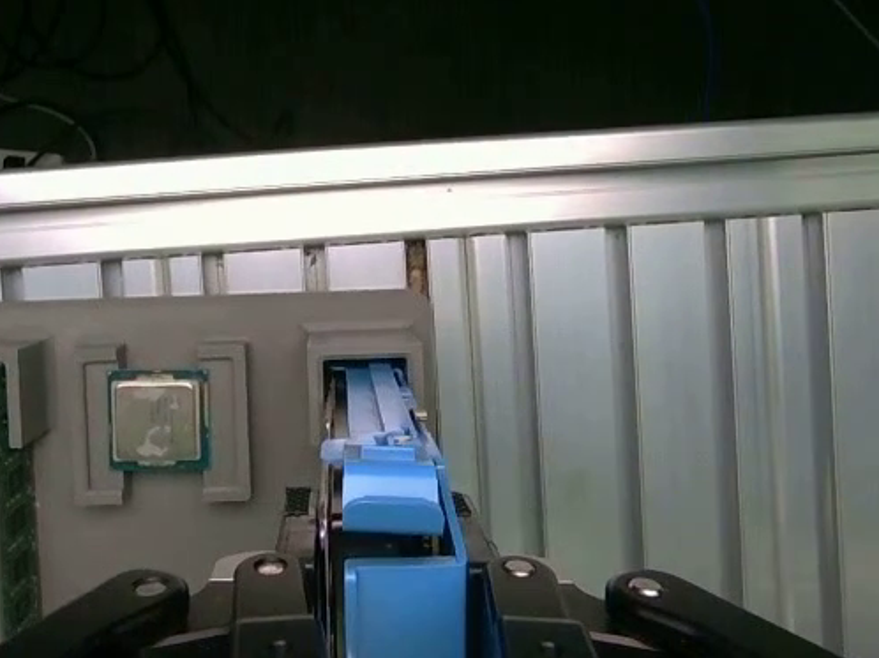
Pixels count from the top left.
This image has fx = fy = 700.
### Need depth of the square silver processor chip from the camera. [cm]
around 25.6 centimeters

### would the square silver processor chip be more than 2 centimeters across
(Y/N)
Y

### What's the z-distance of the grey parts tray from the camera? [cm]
around 27.0 centimeters

